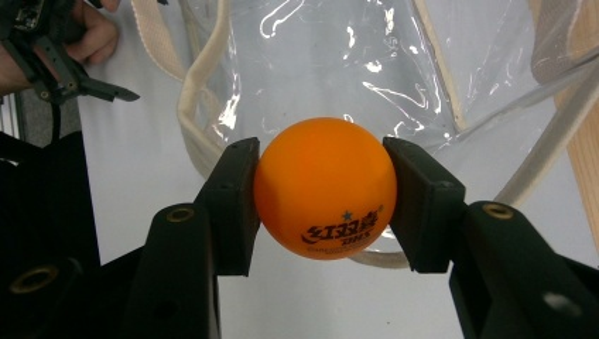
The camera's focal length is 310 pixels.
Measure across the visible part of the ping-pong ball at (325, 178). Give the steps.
Actual span ≈ 4.3 cm
Edge pixels: (325, 117), (325, 259)
Span in the image = 259 - 117 = 142 px
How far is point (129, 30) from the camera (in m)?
0.351
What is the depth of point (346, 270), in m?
0.308
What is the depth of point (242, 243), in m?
0.080
